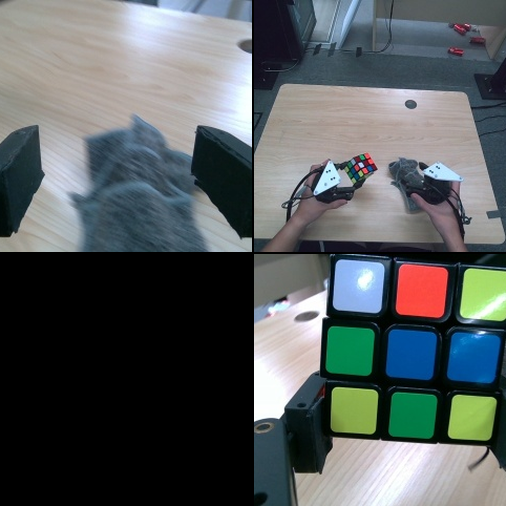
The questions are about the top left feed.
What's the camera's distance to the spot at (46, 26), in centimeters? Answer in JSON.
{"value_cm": 42.6}
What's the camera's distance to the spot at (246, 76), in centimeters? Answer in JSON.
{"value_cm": 31.8}
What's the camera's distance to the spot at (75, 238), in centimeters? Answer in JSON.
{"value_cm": 17.2}
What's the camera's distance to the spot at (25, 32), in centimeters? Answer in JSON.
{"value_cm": 40.9}
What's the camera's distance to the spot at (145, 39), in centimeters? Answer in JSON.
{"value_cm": 38.7}
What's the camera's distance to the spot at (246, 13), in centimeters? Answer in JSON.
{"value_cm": 138.8}
